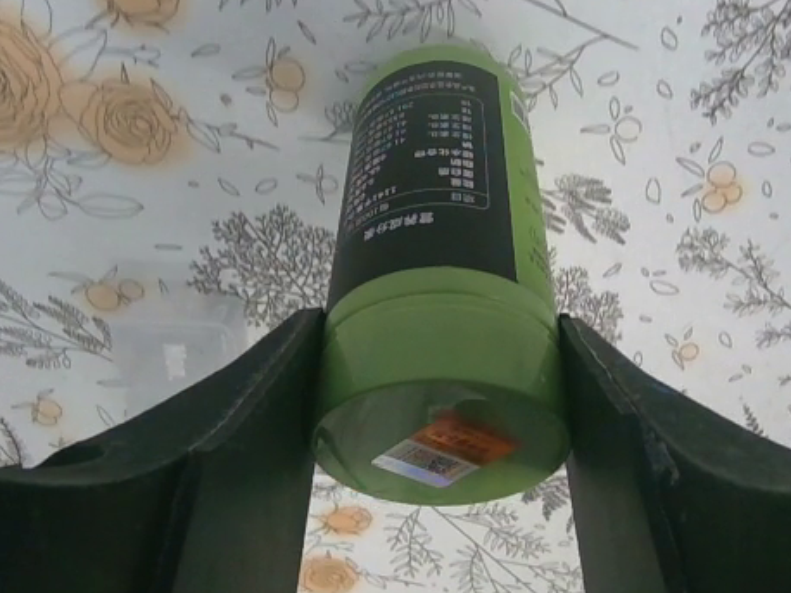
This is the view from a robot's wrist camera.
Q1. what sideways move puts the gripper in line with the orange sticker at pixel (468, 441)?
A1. 0.5 cm right

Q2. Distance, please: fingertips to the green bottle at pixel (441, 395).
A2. About 3.6 cm

